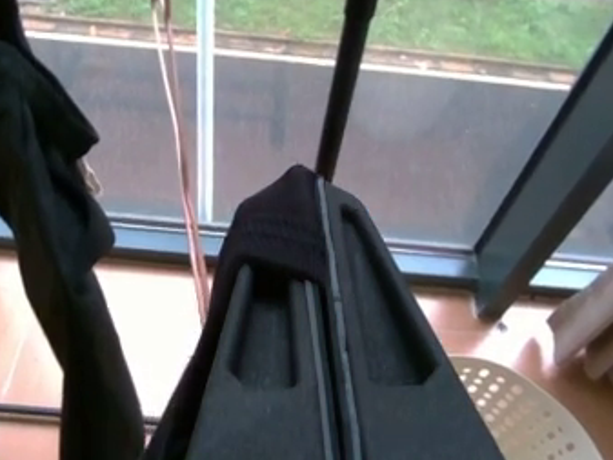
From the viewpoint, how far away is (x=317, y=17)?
1159 millimetres

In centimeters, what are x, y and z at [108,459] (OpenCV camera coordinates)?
(-20.0, 23.3, 58.2)

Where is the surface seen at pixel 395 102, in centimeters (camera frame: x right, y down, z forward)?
(19.7, -27.9, 131.7)

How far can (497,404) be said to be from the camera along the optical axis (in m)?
1.359

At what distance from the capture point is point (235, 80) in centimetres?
127.9

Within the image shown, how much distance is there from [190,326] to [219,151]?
465 mm

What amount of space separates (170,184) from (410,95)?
65.5 centimetres

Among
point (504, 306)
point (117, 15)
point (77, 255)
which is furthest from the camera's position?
point (504, 306)

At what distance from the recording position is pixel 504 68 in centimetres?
124.6

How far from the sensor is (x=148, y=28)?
1.182 m

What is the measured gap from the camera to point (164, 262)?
1637 mm

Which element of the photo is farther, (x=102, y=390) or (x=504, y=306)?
(x=504, y=306)

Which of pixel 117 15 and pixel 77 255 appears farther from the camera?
pixel 117 15

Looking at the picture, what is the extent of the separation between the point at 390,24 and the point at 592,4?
371 mm

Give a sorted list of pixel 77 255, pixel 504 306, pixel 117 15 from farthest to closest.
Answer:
pixel 504 306, pixel 117 15, pixel 77 255

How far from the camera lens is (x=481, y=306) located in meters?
1.636

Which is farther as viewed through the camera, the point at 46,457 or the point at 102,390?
the point at 46,457

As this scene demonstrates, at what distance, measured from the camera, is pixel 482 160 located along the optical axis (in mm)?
1456

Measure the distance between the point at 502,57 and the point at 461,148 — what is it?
0.840 ft

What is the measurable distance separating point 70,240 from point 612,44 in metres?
1.086

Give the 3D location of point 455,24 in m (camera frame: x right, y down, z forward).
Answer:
(0.290, -0.399, 1.167)

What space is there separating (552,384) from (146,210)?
117.6 cm

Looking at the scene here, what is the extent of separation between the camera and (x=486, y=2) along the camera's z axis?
113.4cm
